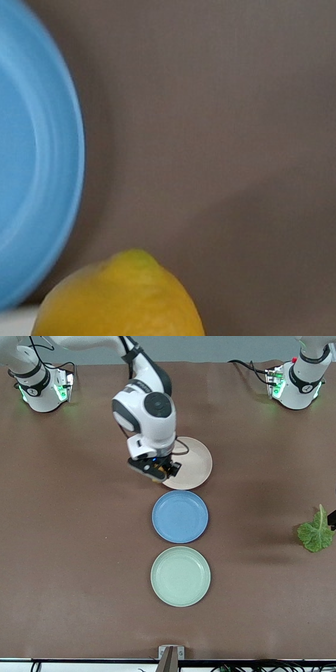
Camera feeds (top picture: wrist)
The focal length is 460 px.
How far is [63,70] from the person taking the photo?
229 millimetres

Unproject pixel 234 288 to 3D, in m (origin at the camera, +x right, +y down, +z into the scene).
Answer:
(0.038, 0.069, 0.261)

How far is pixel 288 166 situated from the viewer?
26.0 cm

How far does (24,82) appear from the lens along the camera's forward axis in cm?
23.8

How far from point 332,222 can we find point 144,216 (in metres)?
0.107

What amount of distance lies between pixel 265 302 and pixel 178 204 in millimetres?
75

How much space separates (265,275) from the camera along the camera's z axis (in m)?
0.262

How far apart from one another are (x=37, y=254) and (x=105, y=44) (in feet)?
0.390

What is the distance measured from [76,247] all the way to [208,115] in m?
0.103

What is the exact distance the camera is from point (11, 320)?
21.9 centimetres

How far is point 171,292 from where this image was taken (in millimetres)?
136

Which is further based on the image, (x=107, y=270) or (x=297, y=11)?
(x=297, y=11)

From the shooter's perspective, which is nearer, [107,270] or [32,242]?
[107,270]

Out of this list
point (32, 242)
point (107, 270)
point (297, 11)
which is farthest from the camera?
point (297, 11)

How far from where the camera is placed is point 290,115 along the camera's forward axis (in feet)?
0.849

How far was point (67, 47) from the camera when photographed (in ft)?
0.824

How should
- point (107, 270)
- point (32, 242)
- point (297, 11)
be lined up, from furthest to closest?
1. point (297, 11)
2. point (32, 242)
3. point (107, 270)

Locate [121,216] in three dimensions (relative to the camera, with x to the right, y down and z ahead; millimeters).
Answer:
(-26, 27, 256)

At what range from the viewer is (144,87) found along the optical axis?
10.04 inches

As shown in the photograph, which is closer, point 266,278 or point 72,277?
point 72,277

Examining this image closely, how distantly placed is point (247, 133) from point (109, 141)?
0.251 feet

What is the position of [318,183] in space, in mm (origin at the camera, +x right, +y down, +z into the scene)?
(84, 9, 261)
